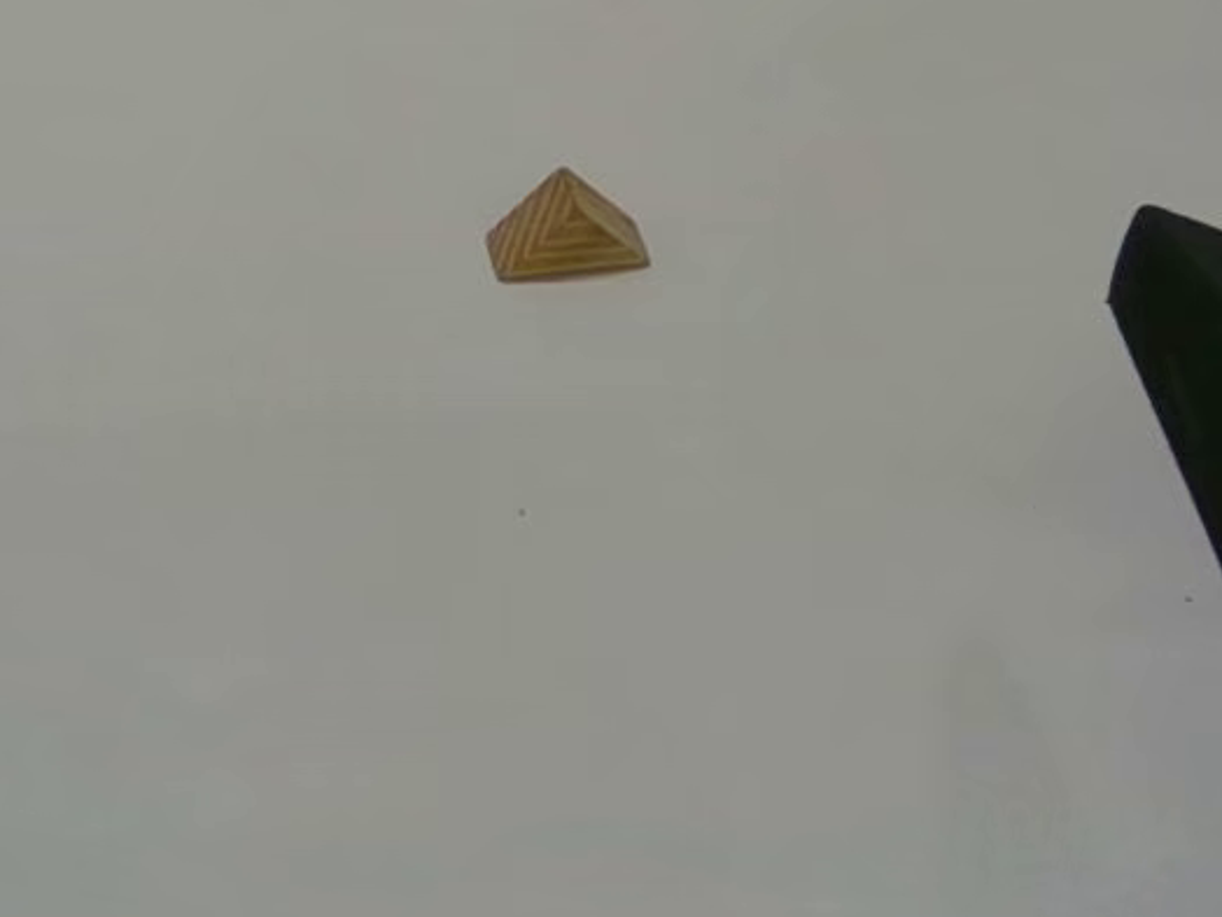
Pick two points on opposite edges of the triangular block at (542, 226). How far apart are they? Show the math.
Real span ~ 4.3 cm
Edge pixels: (488, 234), (627, 216)
Span in the image = sqrt((627 - 488)**2 + (234 - 216)**2) = 140 px
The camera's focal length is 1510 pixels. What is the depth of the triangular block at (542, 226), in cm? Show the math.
Distance = focal length * real span / span in the image = 1510 * 4.3 / 140 = 46.4 cm
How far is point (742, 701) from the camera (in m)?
0.342
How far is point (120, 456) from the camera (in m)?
0.407
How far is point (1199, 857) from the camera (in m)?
0.311
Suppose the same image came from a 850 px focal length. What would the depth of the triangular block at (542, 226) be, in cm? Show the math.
Distance = focal length * real span / span in the image = 850 * 4.3 / 140 = 26.1 cm
